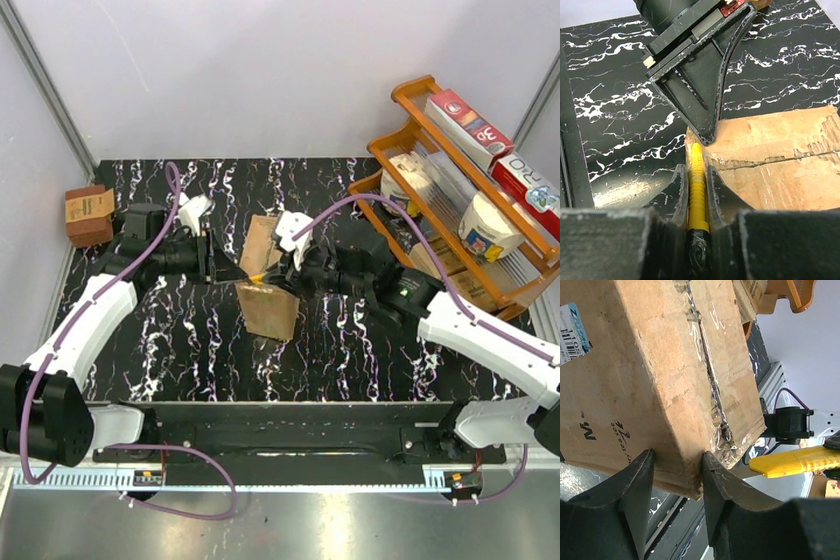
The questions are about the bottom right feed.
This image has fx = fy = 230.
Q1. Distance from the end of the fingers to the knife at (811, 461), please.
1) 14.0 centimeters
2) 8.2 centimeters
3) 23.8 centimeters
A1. 2

